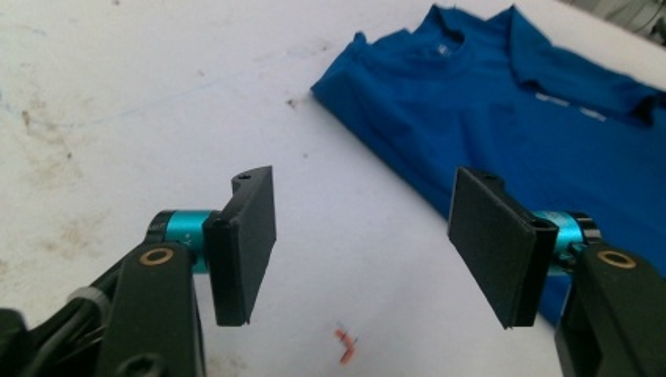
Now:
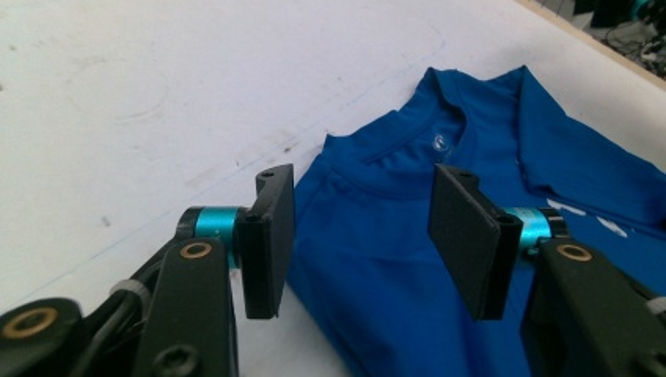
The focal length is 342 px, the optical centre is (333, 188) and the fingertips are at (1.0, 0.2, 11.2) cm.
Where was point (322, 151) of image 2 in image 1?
[353, 41]
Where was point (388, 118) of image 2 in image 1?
[403, 34]
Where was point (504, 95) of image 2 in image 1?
[497, 28]
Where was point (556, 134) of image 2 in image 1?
[543, 55]
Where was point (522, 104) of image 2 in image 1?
[512, 34]
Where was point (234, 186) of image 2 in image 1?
[287, 65]
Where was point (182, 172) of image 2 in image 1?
[249, 54]
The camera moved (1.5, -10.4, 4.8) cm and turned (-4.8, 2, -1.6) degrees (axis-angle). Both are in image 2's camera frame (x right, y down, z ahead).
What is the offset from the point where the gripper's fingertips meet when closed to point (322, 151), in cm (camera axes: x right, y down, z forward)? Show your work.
In image 1: (353, 41)
Lens distortion: small
Corrected for the turn = (353, 41) rotated by (4.8, -2, 1.6) degrees = (346, 6)
Shift in y = 6 - 151 = -145 px
Pixels from centre = 6 - 188 = -182 px
Depth = (focal length × move down - pixels from centre × move ahead) / shift = (342 × (-10.4) - (-182) × 4.8) / (-145) = (-3556.8 - (-873.6)) / (-145) = -2683.2 / (-145) = 18.5 cm
Right of the camera = (x - centre x) × depth / focal length = (322 - 333) × 18.5 / 342 = -0.6 cm
Down from the camera = (y - centre y) × depth / focal length = (151 - 188) × 18.5 / 342 = -2.0 cm
From the fingertips = (right, down, depth) - fingertips = (-0.6, -2.0, 18.5) - (1.0, 0.2, 11.2) = (-1.6, -2.2, 7.3) cm
Between the fingers? no
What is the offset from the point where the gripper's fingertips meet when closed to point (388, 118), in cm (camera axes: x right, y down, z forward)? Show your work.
In image 1: (403, 34)
Lens distortion: small
Corrected for the turn = (403, 34) rotated by (4.8, -2, 1.6) degrees = (398, 1)
Shift in y = 1 - 118 = -117 px
Pixels from centre = 1 - 188 = -187 px
Depth = (focal length × move down - pixels from centre × move ahead) / shift = (342 × (-10.4) - (-187) × 4.8) / (-117) = (-3556.8 - (-897.6)) / (-117) = -2659.2 / (-117) = 22.7 cm
Right of the camera = (x - centre x) × depth / focal length = (388 - 333) × 22.7 / 342 = 3.7 cm
Down from the camera = (y - centre y) × depth / focal length = (118 - 188) × 22.7 / 342 = -4.6 cm
From the fingertips = (right, down, depth) - fingertips = (3.7, -4.6, 22.7) - (1.0, 0.2, 11.2) = (2.7, -4.8, 11.5) cm
Between the fingers? no
